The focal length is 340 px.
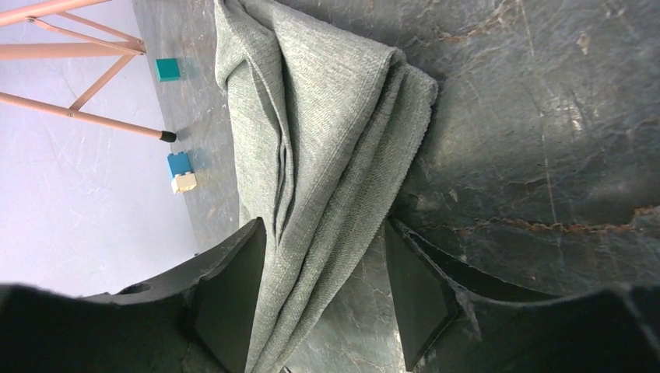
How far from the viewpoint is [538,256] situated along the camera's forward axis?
0.327 ft

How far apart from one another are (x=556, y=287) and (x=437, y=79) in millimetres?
74

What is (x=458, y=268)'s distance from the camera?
0.09 meters

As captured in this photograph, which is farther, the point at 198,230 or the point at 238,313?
the point at 198,230

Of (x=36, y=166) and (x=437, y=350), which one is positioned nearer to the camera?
(x=437, y=350)

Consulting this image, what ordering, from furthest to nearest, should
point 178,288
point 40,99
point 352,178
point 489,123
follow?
point 40,99
point 352,178
point 489,123
point 178,288

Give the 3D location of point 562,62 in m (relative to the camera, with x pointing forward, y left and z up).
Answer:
(0.082, -0.058, 0.031)

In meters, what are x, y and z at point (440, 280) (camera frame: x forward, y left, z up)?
(0.081, -0.027, -0.022)

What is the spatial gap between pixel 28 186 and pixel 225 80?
0.67m

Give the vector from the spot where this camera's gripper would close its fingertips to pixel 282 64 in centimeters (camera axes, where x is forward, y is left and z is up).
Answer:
(1.5, 2.1, 7.7)

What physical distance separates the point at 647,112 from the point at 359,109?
0.246 feet

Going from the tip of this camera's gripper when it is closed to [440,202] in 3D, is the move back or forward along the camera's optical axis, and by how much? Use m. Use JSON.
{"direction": "back", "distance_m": 0.023}

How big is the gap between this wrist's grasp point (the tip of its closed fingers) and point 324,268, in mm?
23

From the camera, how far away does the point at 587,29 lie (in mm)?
77

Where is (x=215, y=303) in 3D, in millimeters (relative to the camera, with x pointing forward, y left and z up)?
(83, 28, -29)

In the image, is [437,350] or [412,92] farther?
[412,92]

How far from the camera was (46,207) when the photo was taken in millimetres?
661

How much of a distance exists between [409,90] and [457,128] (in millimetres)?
21

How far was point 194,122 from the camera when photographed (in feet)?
1.48

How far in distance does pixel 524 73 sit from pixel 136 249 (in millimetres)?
837

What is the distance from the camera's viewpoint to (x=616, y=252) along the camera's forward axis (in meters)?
0.08

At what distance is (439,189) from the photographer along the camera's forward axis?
12.5cm

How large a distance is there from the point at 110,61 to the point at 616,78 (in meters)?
0.84

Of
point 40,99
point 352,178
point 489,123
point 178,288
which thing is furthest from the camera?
point 40,99

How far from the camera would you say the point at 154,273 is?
77.6cm

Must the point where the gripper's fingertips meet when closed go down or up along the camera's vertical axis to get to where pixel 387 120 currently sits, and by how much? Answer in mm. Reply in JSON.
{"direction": "up", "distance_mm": 41}

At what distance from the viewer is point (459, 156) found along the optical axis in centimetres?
11.4
